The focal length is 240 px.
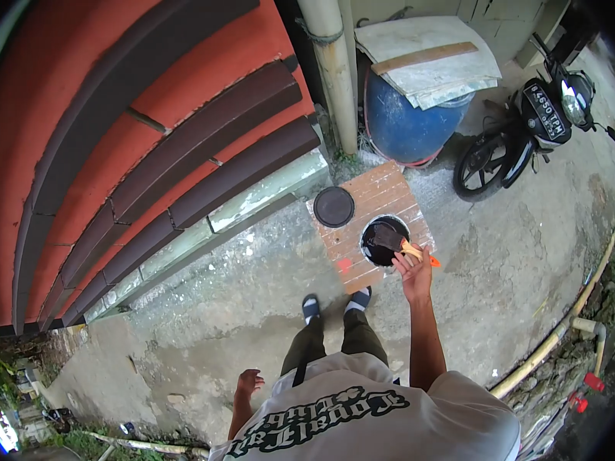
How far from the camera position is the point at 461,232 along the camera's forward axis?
1.321 metres

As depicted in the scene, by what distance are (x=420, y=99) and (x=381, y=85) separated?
0.766ft

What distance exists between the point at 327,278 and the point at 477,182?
125.8 cm

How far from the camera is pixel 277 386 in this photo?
0.543 m

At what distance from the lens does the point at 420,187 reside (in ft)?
4.544

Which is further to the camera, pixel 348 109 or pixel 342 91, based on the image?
pixel 348 109

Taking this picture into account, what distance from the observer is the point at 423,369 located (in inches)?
15.50

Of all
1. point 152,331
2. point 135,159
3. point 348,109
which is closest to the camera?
point 135,159

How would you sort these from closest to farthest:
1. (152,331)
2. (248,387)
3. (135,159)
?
(135,159), (248,387), (152,331)

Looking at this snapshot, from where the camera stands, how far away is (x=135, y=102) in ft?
0.897

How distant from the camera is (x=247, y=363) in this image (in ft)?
4.912

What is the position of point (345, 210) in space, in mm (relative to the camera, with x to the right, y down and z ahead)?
(164, -86, 1007)

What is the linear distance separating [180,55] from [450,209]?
1.571 meters

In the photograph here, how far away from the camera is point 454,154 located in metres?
1.366

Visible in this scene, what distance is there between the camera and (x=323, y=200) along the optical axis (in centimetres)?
102.6

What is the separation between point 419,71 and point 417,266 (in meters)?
0.637

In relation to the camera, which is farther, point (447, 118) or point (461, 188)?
point (461, 188)

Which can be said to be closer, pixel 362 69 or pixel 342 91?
pixel 342 91

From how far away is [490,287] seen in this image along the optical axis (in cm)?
127.8

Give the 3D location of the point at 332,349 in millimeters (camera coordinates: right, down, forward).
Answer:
(175, 788, 1427)

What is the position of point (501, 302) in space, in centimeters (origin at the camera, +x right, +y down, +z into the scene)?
(143.1, 52.2, 122.7)

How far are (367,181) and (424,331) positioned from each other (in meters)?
0.699

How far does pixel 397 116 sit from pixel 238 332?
65.03 inches
